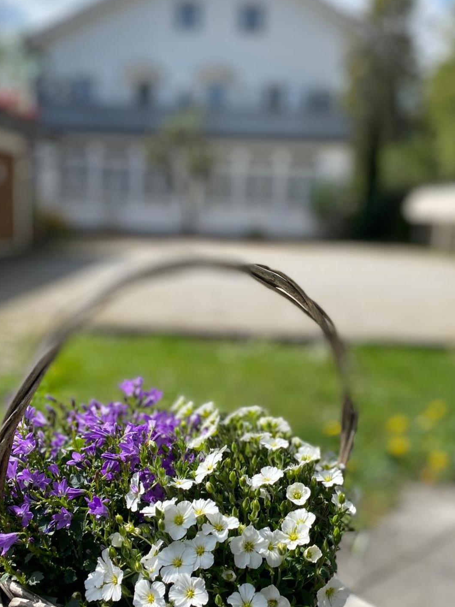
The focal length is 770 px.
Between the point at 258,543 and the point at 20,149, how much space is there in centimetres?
1854

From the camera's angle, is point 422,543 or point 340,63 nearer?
point 422,543

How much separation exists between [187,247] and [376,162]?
32.1ft

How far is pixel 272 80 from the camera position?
28.6 m

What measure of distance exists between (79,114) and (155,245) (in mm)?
8780

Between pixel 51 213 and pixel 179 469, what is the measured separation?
23.8 meters

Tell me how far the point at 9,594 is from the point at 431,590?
8.27ft

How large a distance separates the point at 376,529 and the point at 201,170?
23.7 metres

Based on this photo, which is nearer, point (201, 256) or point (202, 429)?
point (201, 256)

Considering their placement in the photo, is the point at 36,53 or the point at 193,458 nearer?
the point at 193,458

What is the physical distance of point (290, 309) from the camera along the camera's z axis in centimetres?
1045

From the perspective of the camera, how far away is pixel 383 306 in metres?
10.8

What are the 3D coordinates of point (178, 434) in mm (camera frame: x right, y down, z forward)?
(-73, 196, 1148)

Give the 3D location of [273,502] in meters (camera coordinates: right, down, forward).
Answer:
(0.06, 0.28, 1.06)

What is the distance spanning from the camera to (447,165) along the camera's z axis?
28.7 meters

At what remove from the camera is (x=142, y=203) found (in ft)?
92.6

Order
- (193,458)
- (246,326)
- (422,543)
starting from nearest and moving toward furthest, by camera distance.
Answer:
1. (193,458)
2. (422,543)
3. (246,326)

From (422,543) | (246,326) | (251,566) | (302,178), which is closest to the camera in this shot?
(251,566)

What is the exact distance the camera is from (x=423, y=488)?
4.07 m

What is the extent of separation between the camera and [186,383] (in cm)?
574

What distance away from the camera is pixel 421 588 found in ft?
10.1

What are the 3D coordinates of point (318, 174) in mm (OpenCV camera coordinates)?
(3298, -4640, 28046)

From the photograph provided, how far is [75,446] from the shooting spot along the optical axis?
3.64ft
